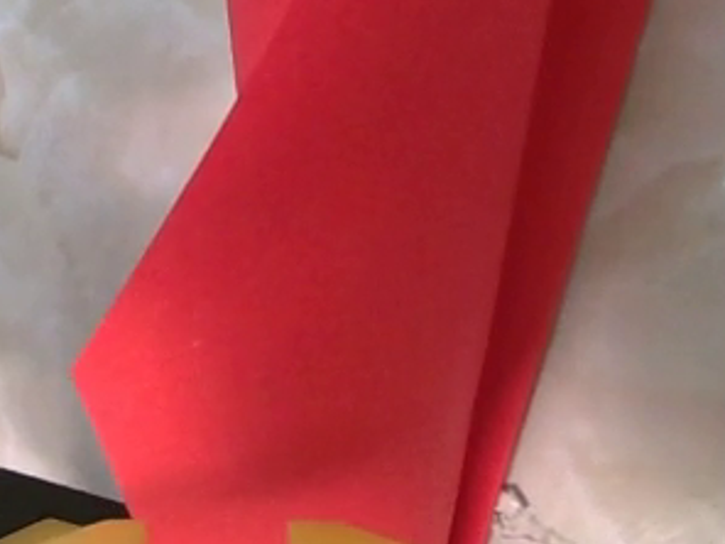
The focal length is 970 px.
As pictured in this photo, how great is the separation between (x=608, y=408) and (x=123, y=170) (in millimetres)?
101

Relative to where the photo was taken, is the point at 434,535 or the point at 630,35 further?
the point at 434,535

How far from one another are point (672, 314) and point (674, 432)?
0.042 feet

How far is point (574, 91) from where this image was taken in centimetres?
10.8

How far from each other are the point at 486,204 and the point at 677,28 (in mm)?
27

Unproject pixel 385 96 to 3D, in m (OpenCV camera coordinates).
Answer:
(0.002, -0.020, 0.111)

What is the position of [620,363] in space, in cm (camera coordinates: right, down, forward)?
(2.8, 1.0, 11.3)

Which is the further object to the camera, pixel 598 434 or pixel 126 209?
pixel 126 209

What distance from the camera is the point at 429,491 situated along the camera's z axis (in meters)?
0.123

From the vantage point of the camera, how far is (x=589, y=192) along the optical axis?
11.1cm

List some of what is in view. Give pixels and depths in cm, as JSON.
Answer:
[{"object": "paper", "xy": [459, 94], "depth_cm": 10.9}]

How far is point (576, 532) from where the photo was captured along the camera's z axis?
0.120m

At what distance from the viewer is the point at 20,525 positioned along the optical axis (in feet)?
0.463

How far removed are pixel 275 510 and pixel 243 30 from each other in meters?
0.071

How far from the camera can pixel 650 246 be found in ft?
0.355

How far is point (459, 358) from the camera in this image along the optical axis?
0.117 meters

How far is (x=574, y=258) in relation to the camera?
0.115m

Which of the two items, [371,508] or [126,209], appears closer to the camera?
[371,508]
